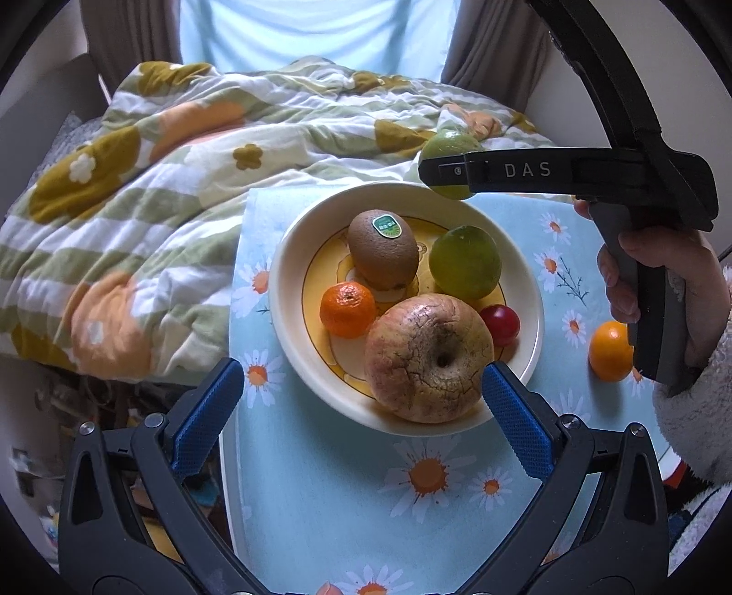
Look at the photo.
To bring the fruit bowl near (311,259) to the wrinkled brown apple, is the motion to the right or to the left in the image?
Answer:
Right.
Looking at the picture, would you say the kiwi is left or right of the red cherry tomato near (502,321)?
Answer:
Left.
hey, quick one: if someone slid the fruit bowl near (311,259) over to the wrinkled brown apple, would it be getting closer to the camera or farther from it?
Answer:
Closer.
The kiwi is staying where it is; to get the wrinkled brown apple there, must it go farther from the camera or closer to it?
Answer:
Farther.
